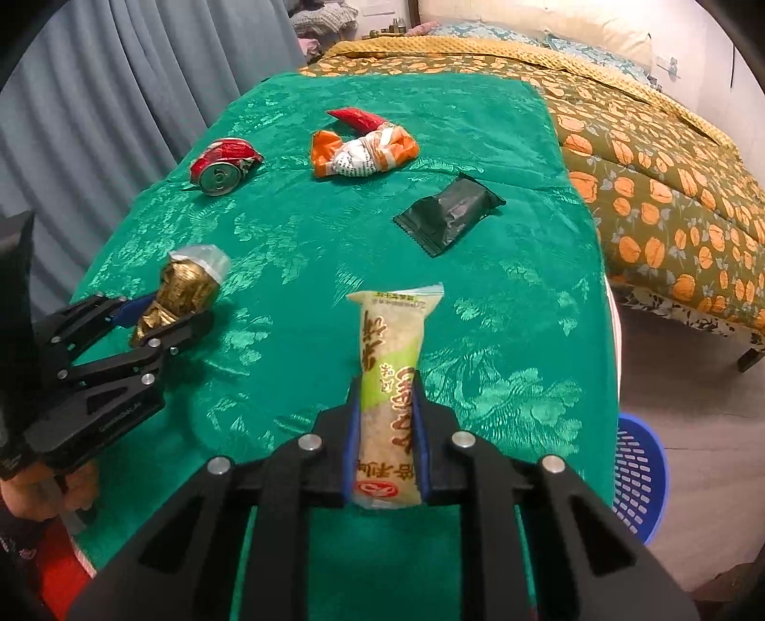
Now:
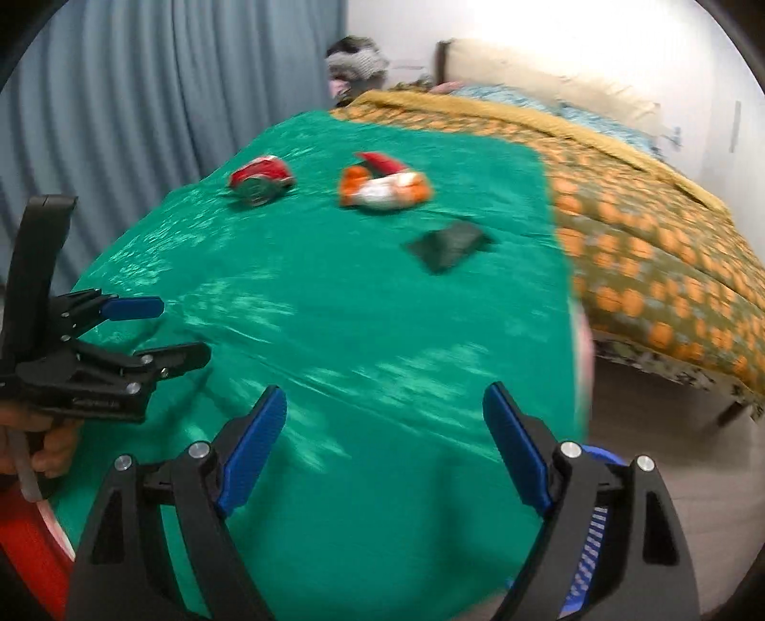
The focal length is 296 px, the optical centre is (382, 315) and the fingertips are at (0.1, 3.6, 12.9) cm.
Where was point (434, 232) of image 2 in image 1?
[430, 199]
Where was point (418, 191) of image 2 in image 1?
[402, 149]
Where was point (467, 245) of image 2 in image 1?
[471, 212]
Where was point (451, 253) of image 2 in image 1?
[452, 226]
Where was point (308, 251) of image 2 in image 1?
[283, 243]
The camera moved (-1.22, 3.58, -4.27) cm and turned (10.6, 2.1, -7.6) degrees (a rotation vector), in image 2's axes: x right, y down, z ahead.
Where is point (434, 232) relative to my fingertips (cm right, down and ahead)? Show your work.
Same point in image 1: (430, 199)
Lens distortion: too large to triangulate
Depth by eye ≈ 27.3 cm
Right of the camera ≈ 5.1 cm
Down from the camera ≈ -7.9 cm
Offset = (right, down, depth) − fingertips = (5.1, -7.9, 27.3) − (0.1, 3.6, 12.9) = (5.0, -11.5, 14.4) cm
Between the fingers? no
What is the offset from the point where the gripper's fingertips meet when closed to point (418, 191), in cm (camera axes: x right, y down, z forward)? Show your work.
Same point in image 1: (402, 149)
Lens distortion: too large to triangulate
Depth by eye ≈ 32.2 cm
Right of the camera ≈ 4.2 cm
Down from the camera ≈ -14.4 cm
Offset = (right, down, depth) − fingertips = (4.2, -14.4, 32.2) − (0.1, 3.6, 12.9) = (4.1, -18.0, 19.3) cm
Between the fingers? no
